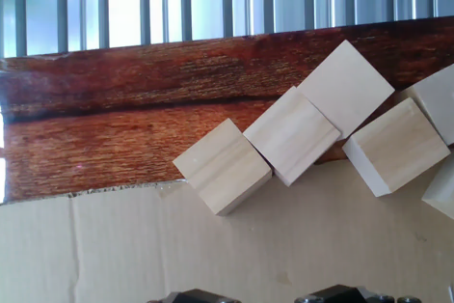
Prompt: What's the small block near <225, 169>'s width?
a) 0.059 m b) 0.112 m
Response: a

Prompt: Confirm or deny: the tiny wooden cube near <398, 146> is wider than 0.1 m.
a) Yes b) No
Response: b

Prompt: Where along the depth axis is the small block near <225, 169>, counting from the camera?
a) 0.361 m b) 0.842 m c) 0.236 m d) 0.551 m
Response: a

